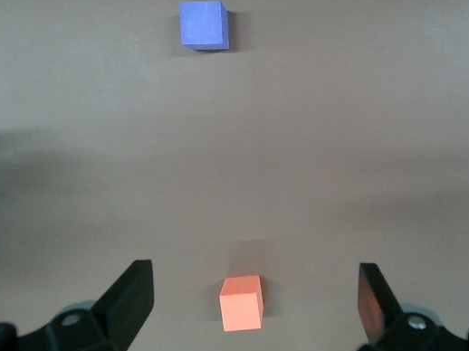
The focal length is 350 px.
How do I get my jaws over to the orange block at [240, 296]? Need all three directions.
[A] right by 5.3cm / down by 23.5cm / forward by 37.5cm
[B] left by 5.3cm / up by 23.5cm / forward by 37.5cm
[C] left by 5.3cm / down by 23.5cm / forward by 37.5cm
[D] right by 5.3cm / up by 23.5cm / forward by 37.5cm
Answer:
C
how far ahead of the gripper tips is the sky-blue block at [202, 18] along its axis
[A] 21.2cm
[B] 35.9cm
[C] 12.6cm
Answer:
B
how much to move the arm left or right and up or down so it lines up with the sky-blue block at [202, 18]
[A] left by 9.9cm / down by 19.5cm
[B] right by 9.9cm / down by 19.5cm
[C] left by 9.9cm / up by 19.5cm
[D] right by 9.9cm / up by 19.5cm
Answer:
C
